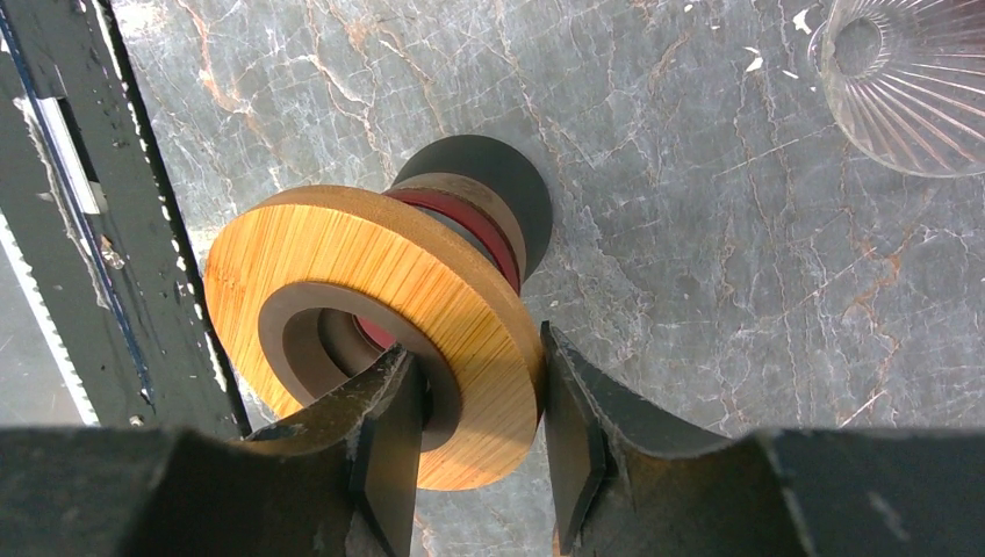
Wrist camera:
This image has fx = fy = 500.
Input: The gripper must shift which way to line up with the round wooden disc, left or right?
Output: left
